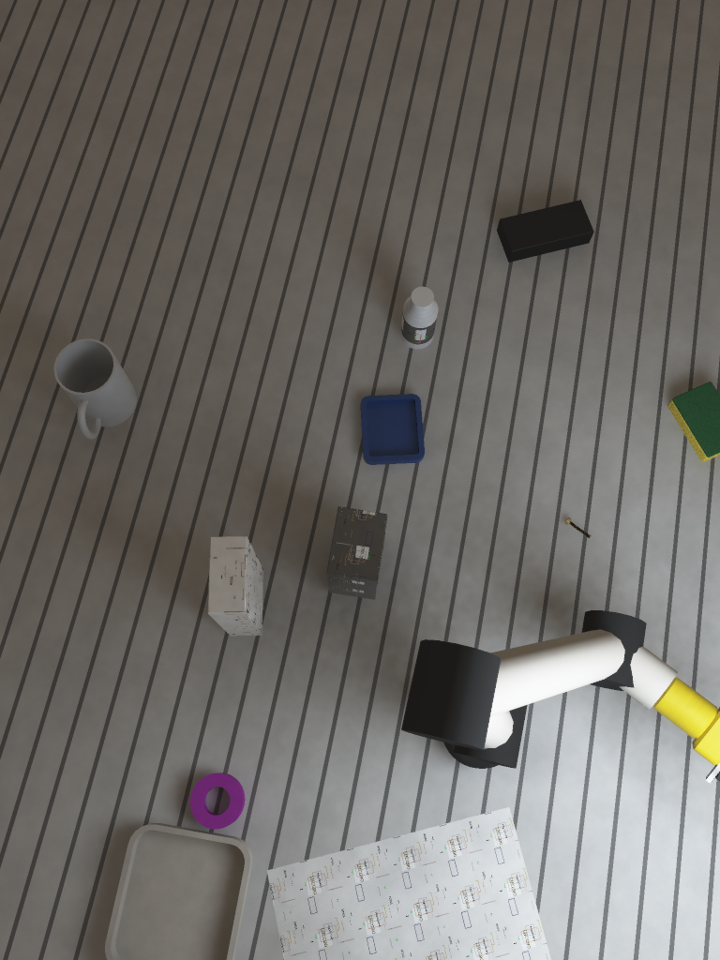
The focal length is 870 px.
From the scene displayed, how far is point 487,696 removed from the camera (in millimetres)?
716

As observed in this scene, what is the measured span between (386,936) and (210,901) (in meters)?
0.208

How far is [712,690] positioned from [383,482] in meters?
0.490

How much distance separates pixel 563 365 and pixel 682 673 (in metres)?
0.441

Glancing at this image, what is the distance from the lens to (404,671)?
3.591 ft

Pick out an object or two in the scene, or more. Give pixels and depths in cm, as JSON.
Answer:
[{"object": "box", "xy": [235, 586], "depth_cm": 94.5}, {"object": "tray", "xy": [392, 429], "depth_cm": 119.0}]

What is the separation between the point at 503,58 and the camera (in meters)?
1.387

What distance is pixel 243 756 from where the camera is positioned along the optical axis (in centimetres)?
106.3

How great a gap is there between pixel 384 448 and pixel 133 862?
59.7 centimetres

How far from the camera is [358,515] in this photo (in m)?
1.029

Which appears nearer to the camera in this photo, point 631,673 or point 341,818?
point 631,673

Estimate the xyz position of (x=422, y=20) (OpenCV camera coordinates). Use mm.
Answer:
(101, -744, 1410)

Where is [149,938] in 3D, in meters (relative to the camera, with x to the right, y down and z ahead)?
(-0.241, 0.526, 0.999)

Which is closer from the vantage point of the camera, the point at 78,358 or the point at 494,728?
the point at 494,728

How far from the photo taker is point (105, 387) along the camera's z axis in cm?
109.5

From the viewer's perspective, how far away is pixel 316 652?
1101 mm

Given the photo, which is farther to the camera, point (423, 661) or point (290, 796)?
point (290, 796)

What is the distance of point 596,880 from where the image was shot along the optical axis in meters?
1.022
